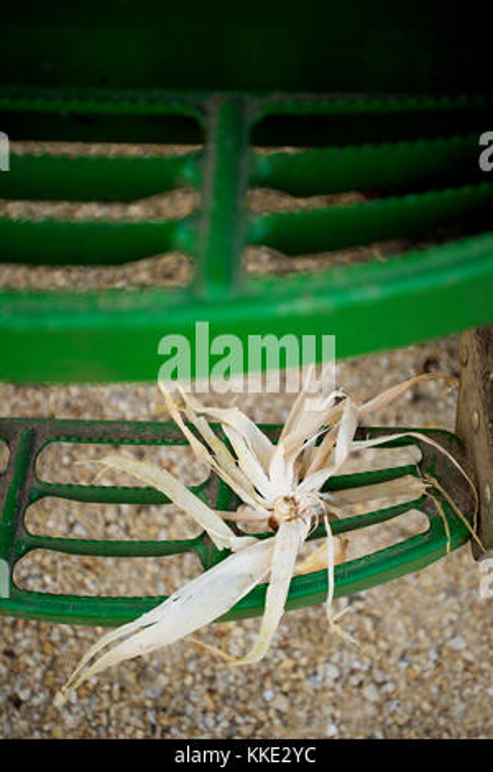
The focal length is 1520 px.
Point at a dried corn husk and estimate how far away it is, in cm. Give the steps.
Pixel: (265, 506)
Endpoints: (61, 703), (423, 375)
Span in pixels = √((423 - 61)² + (703 - 375)²) = 488 px
Physical span ≈ 30.0 cm
Depth = focal length × physical span / span in pixels = 1520 × 30.0 / 488 = 93.4 cm
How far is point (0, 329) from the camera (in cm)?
57.2
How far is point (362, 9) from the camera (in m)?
0.669
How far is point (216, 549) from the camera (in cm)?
91.2
